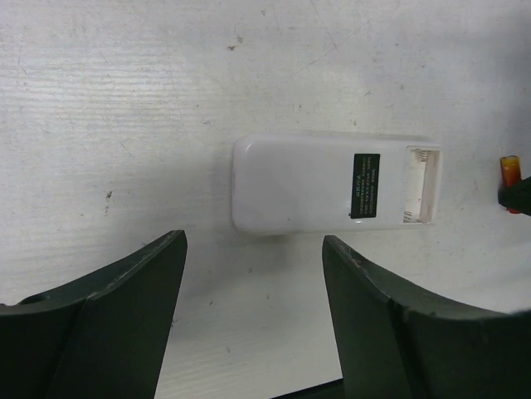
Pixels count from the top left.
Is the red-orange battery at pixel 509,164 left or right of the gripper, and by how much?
right: 18.1 cm
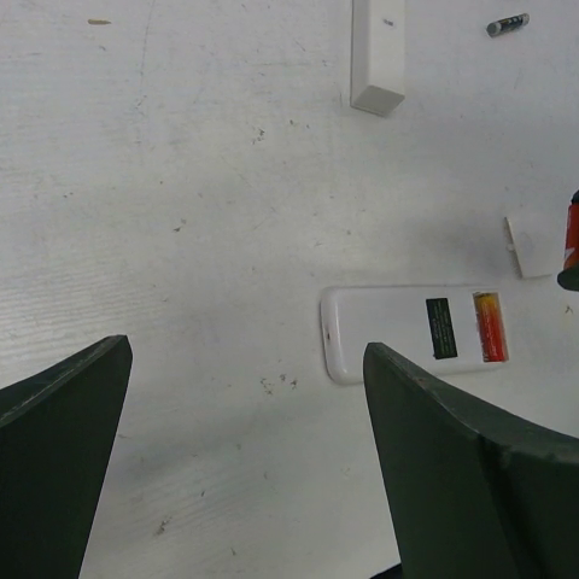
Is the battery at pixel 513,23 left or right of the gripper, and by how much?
right: 20.9 cm
